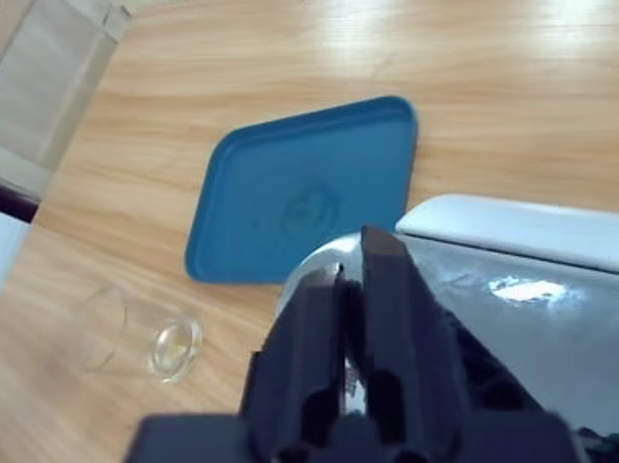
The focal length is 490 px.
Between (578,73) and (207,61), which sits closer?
(578,73)

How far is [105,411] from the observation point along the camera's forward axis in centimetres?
47.5

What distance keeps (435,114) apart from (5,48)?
837mm

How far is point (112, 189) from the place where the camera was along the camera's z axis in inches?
24.30

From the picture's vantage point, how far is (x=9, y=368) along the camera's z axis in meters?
0.606

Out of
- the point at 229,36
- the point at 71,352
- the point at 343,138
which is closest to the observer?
the point at 343,138

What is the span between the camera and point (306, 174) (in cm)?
44.0

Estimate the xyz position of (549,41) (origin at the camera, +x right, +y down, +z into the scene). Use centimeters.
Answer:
(17.0, -13.4, 35.3)

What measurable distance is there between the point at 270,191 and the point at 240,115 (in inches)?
4.32

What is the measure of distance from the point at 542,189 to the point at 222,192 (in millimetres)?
298

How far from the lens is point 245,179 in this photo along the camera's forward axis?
0.483m

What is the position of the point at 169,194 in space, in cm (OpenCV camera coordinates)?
(-14.7, -3.7, 54.7)

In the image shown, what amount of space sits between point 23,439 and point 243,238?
344 mm

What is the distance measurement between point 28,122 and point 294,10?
64.3 centimetres

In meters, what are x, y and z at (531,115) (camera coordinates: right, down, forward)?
(0.153, -0.080, 0.338)

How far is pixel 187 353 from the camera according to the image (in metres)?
0.441

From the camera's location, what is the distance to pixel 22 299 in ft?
2.115

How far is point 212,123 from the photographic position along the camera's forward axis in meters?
0.548

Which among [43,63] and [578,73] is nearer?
[578,73]

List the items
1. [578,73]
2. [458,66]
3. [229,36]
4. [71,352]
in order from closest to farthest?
[578,73], [458,66], [71,352], [229,36]

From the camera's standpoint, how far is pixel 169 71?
2.101 ft

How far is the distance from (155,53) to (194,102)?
0.140m

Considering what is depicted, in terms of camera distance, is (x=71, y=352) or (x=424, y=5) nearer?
(x=424, y=5)
